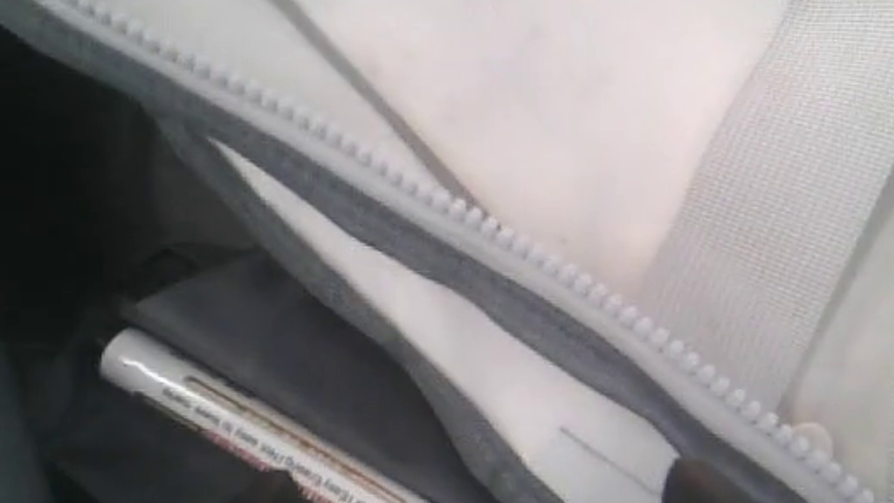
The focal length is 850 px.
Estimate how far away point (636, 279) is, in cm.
20.3
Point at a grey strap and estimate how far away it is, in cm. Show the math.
Location: (743, 276)
Edge pixels: (725, 118), (878, 194)
Size in pixels = sqrt((878 - 725)**2 + (194 - 118)**2) = 171 px
True size ~ 3.9 cm
Distance = focal length * true size / size in pixels = 850 * 3.9 / 171 = 19.4 cm
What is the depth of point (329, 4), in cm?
23.1
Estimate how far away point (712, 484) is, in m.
0.106
